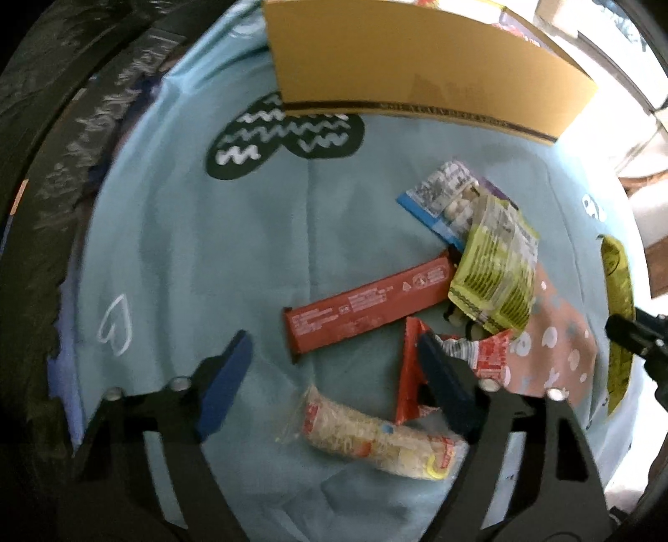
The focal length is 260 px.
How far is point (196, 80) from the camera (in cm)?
24.3
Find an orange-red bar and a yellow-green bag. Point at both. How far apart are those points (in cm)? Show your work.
Orange-red bar: at (368, 306), depth ≈ 14.7 cm
Yellow-green bag: at (497, 271), depth ≈ 13.8 cm
Offset across the image ≈ 8.5 cm
Depth offset = 14.7 - 13.8 = 0.9 cm
Distance = √(offset across the image² + depth offset²) = √(8.5² + 0.9²) = 8.5 cm
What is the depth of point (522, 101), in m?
0.161
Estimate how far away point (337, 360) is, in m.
0.150
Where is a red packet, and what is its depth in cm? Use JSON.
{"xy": [414, 387], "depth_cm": 13.1}
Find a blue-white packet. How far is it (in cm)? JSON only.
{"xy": [447, 200], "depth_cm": 17.0}
